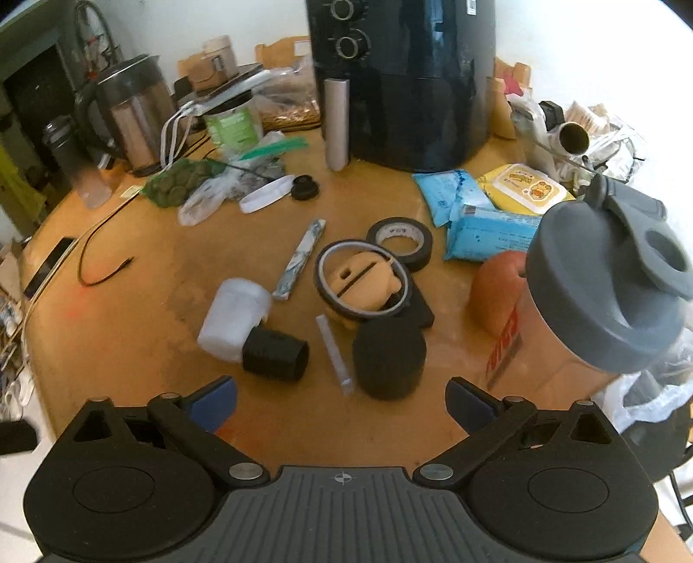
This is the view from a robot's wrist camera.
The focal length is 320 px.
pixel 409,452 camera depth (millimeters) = 232
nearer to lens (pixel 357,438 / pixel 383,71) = pixel 357,438
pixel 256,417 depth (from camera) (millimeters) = 261
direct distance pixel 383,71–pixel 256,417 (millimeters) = 410
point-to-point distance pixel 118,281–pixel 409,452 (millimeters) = 431
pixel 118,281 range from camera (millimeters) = 387
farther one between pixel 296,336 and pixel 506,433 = pixel 296,336
